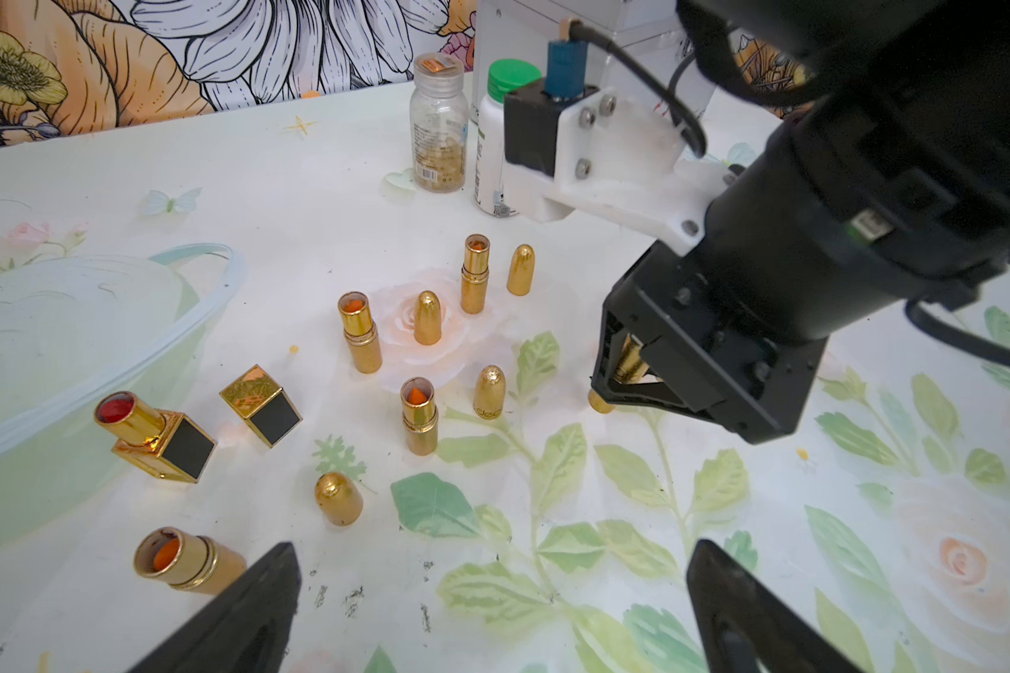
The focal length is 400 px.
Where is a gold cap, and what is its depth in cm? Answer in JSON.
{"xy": [520, 275], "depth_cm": 30.7}
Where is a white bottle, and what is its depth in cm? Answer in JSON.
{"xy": [508, 75], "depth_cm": 29.4}
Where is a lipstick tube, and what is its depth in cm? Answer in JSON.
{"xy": [187, 560], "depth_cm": 15.6}
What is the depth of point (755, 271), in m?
0.121
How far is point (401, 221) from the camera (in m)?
0.356
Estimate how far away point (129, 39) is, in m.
0.377
